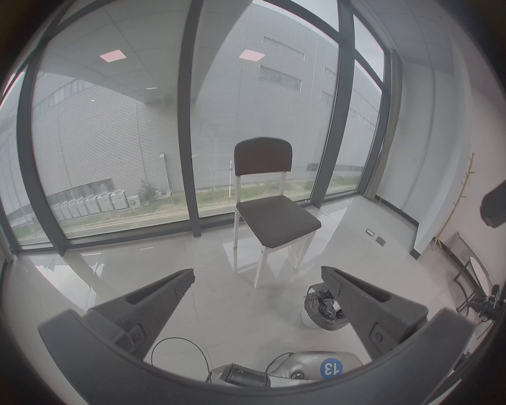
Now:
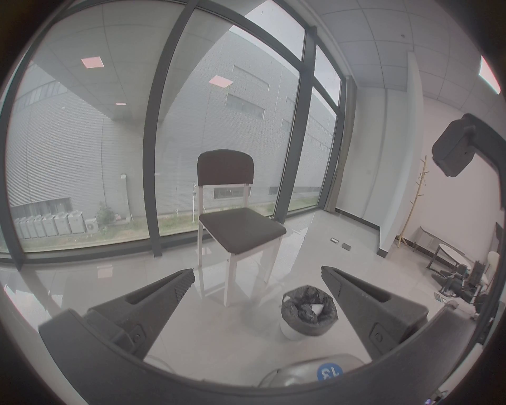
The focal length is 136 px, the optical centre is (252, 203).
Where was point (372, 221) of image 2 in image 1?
[412, 215]
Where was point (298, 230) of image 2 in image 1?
[333, 216]
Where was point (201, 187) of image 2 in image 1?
[238, 176]
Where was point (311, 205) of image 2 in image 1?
[351, 188]
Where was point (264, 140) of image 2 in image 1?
[304, 119]
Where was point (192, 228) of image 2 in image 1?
[229, 206]
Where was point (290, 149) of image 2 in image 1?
[331, 129]
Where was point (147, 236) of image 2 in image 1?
[187, 216]
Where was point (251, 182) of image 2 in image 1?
[288, 169]
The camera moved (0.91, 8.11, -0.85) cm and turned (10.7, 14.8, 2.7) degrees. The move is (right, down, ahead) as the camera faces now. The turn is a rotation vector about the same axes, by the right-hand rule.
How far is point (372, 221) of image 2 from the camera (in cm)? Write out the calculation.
In image 1: (412, 215)
Lens distortion: too large to triangulate
Depth by eye ≈ 223.8 cm
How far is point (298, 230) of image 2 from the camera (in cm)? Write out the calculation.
In image 1: (333, 216)
Lens distortion: too large to triangulate
Depth by eye ≈ 171.0 cm
